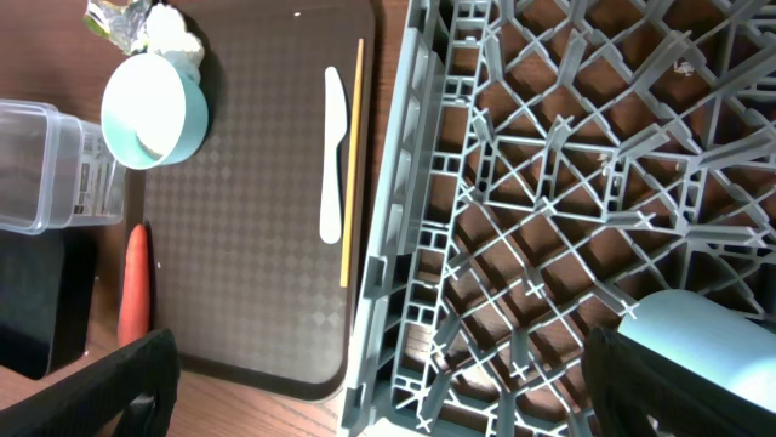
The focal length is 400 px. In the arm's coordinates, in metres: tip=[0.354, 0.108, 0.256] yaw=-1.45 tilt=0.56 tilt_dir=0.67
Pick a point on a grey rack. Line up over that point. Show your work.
Grey rack: pixel (669, 177)
Where the gripper would land: (479, 269)
Offset right in the picture ~ 0.142 m
Offset up in the picture ~ 0.073 m
Picture right, in the arm's axes = (cos(yaw), sin(yaw)) = (cos(-1.45), sin(-1.45)) = (0.121, -0.993)
Picture up, in the arm's axes = (-sin(yaw), cos(yaw)) = (0.993, 0.121)
Move = offset right * picture right + offset up * picture up = 0.142 * (0.121, -0.993) + 0.073 * (0.993, 0.121) = (0.090, -0.132) m
Target = tip + move = (0.354, 0.108) + (0.090, -0.132) = (0.444, -0.024) m
Length of the move = sqrt(0.090**2 + (-0.132)**2) = 0.160 m
Lined up already (within 0.02 m)? 0.160 >= 0.02, so no
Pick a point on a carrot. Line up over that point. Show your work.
Carrot: pixel (136, 301)
Where the gripper would land: (479, 269)
Offset right in the picture ~ -0.375 m
Offset up in the picture ~ -0.047 m
Picture right, in the arm's axes = (cos(yaw), sin(yaw)) = (cos(-1.45), sin(-1.45)) = (0.121, -0.993)
Picture up, in the arm's axes = (-sin(yaw), cos(yaw)) = (0.993, 0.121)
Move = offset right * picture right + offset up * picture up = -0.375 * (0.121, -0.993) + (-0.047) * (0.993, 0.121) = (-0.092, 0.367) m
Target = tip + move = (0.354, 0.108) + (-0.092, 0.367) = (0.262, 0.475) m
Length of the move = sqrt((-0.092)**2 + 0.367**2) = 0.378 m
Lined up already (within 0.02 m)? 0.378 >= 0.02, so no
